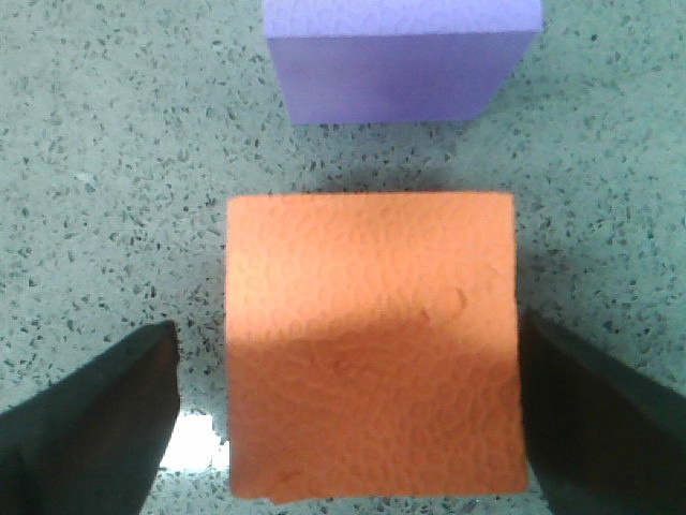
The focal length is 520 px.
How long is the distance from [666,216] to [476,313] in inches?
3.96

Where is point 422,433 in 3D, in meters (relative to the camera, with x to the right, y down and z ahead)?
(0.015, 0.039, 0.103)

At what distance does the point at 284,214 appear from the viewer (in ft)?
0.359

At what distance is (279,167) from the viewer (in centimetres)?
17.1

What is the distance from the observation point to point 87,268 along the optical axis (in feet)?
0.549

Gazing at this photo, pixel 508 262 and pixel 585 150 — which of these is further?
pixel 585 150

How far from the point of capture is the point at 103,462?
79 millimetres

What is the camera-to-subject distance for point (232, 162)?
0.171 metres

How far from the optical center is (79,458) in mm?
73

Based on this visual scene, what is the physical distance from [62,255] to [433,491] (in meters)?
0.132

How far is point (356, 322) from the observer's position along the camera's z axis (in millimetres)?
106

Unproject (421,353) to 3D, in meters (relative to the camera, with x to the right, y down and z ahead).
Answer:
(0.016, 0.024, 0.105)

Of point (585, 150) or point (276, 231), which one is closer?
point (276, 231)

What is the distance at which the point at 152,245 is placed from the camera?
0.168 m

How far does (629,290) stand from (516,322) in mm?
82

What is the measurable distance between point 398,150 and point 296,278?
0.078 meters

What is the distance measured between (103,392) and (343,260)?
0.162 ft

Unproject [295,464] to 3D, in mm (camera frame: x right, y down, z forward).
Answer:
(-9, 44, 102)

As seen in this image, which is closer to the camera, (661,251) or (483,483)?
(483,483)

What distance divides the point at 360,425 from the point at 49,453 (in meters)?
0.055

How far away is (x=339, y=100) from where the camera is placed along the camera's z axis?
5.93 inches
